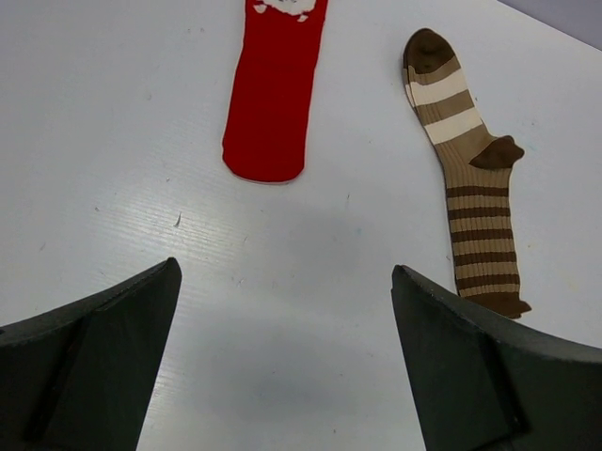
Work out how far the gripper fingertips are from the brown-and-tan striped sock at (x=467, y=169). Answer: 13 inches.
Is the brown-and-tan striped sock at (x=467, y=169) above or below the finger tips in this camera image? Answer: Above.
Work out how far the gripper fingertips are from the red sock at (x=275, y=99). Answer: 10 inches.
